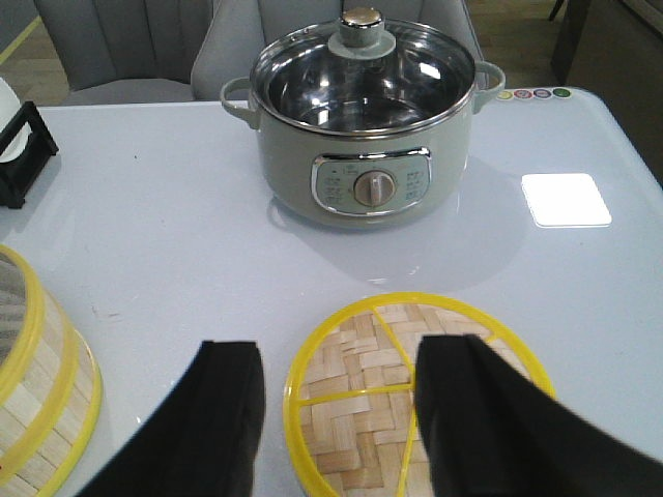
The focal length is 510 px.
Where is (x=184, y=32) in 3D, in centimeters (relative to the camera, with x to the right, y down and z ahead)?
(-36.5, -51.9, 130.8)

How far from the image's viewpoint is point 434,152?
19.81 inches

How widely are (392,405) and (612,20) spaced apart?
56.00 inches

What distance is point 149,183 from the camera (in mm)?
655

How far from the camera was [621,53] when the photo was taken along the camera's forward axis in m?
1.364

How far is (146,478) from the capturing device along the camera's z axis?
0.070 metres

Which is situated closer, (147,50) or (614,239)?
(614,239)

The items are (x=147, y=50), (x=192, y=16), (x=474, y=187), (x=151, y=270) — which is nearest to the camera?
(x=151, y=270)

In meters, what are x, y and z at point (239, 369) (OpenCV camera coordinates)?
(-0.016, 0.025, 0.095)

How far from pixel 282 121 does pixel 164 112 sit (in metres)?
0.349

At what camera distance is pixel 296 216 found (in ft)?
1.980

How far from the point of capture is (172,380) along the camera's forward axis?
46.2cm

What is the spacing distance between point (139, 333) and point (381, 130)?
0.994 ft

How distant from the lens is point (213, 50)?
0.826 m

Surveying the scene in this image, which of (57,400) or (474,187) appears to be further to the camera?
(474,187)

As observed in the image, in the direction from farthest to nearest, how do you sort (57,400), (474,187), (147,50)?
(147,50)
(474,187)
(57,400)

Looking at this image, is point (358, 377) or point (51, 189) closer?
point (358, 377)

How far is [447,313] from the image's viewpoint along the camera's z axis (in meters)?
0.475

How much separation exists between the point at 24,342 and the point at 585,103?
748mm

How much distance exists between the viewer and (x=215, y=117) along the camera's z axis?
29.67 inches

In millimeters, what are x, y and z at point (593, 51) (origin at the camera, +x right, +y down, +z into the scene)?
(771, -539, 1498)

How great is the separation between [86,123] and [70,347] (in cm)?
45.0
